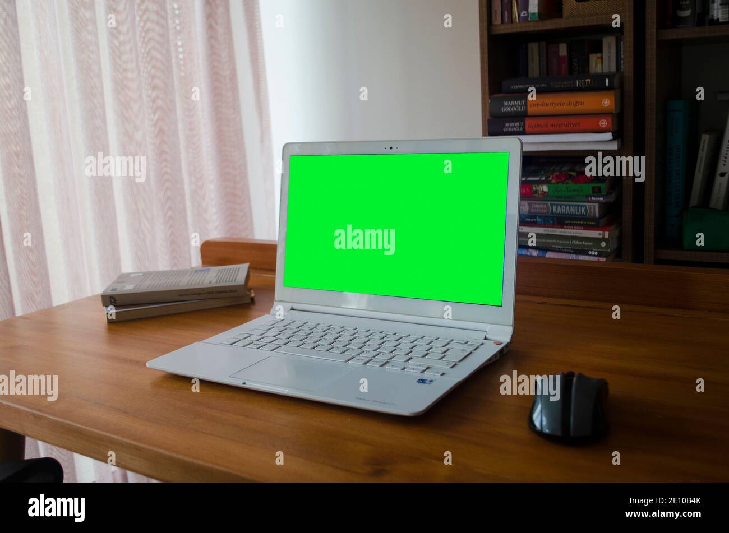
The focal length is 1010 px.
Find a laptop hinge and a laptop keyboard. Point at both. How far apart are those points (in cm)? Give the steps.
Laptop hinge: pixel (405, 318), depth ≈ 110.9 cm
Laptop keyboard: pixel (356, 345), depth ≈ 104.9 cm
Difference in the image plane ≈ 5.8 cm
Depth difference = 110.9 - 104.9 = 6.0 cm
Total distance = √(difference in the image plane² + depth difference²) = √(5.8² + 6.0²) = 8.3 cm
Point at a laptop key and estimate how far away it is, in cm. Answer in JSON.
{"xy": [314, 354], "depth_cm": 103.4}
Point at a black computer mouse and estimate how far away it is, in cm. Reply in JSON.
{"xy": [571, 409], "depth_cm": 85.3}
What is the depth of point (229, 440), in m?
0.89
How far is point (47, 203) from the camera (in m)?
1.67
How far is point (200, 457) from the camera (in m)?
0.86
